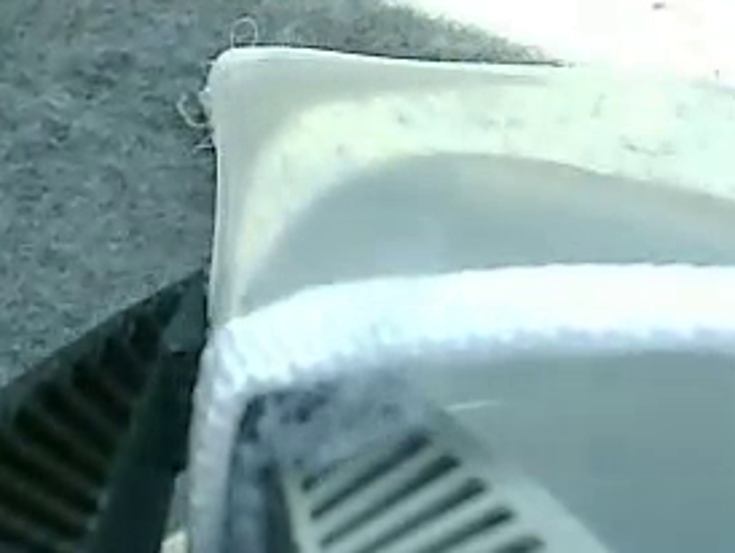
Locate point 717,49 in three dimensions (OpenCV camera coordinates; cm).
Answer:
(8.6, -5.6, 30.7)

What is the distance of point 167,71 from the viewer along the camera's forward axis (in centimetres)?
28.8

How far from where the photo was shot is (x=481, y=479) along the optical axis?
0.322ft

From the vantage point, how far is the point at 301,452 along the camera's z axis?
104 mm

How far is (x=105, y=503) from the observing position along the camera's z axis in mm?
99

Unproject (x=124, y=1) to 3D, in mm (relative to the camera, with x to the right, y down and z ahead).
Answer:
(-59, -67, 288)

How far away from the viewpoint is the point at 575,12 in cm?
30.3

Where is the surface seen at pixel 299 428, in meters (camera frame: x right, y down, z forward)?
(-0.006, 0.013, 0.103)

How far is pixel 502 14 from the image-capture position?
300mm

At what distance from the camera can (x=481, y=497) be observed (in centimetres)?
9.7

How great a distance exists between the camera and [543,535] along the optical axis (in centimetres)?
9.3

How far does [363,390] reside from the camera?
104 mm
